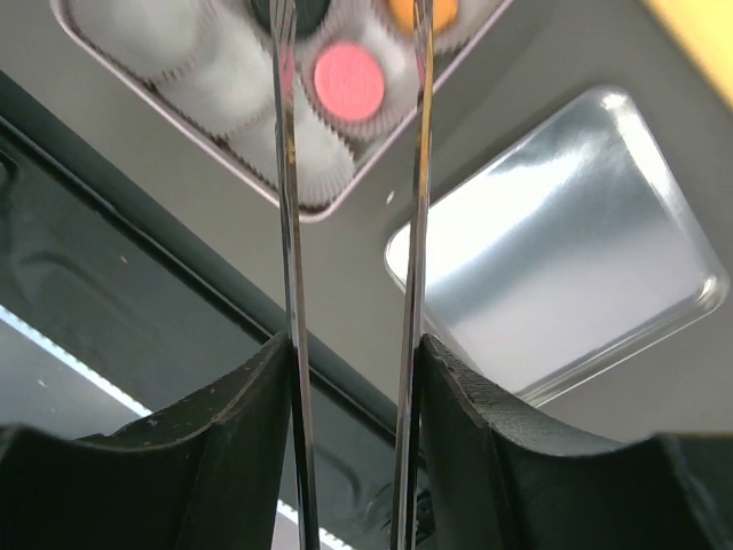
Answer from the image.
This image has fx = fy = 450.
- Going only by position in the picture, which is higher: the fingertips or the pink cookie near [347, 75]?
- The pink cookie near [347, 75].
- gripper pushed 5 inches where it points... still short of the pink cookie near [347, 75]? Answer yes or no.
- Yes.
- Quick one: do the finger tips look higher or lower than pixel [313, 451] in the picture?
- Higher.
